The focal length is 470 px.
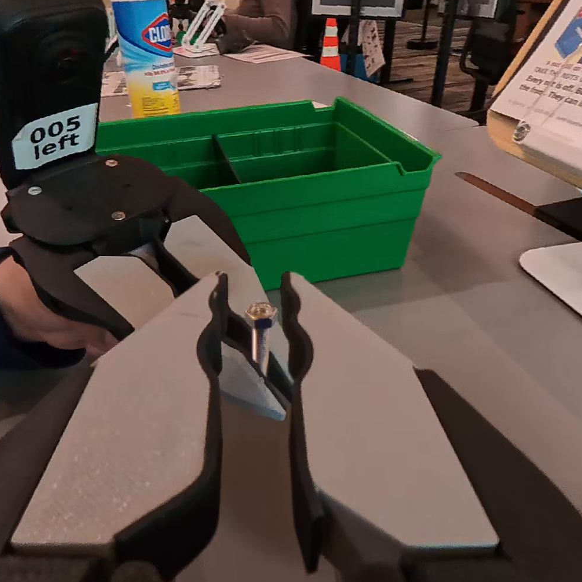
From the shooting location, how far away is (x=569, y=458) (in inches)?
10.52

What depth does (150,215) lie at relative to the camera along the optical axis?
0.711 feet

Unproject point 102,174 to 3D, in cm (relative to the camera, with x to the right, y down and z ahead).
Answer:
(-9.3, -5.5, 22.7)

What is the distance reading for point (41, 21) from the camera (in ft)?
0.53

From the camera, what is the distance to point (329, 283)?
417mm

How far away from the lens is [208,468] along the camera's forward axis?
71 millimetres

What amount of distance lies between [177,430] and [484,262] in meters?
0.42

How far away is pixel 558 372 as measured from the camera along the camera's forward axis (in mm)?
325

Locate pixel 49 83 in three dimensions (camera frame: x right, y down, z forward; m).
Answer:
(-0.096, -0.080, 0.184)

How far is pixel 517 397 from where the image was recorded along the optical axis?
0.30m

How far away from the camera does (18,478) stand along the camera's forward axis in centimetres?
6.7

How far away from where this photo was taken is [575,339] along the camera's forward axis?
0.35m

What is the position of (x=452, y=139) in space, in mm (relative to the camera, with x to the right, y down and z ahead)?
(232, -218, 738)
